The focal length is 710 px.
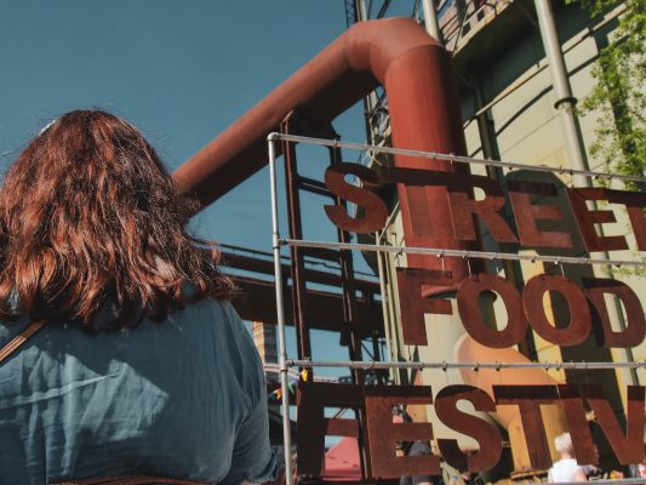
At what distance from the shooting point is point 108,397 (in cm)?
112

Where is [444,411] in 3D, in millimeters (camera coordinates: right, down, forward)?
(599, 836, 3512)

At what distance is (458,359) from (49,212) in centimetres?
720

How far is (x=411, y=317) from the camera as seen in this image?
143 inches

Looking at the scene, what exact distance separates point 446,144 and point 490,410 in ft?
15.4

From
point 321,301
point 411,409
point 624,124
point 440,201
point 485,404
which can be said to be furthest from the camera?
point 321,301

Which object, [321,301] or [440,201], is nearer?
[440,201]

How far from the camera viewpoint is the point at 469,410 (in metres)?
7.17

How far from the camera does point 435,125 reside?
7919 millimetres

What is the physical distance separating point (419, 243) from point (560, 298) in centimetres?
549

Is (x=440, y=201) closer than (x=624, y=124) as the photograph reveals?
Yes

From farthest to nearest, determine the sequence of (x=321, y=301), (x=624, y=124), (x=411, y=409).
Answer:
1. (x=321, y=301)
2. (x=411, y=409)
3. (x=624, y=124)

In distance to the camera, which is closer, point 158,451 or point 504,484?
point 158,451

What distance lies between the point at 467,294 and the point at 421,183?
2.14 ft

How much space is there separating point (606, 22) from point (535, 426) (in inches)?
276

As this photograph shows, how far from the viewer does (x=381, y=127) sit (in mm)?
13653

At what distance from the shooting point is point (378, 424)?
3.37 m

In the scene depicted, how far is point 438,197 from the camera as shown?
4.16 meters

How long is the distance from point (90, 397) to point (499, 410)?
700 centimetres

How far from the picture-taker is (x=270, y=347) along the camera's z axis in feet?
87.1

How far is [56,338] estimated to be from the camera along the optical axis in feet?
3.74

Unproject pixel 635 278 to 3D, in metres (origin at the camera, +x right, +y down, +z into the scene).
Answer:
(3.48, 0.40, 7.90)

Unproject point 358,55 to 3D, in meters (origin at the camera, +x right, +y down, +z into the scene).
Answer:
(0.47, -2.50, 9.50)
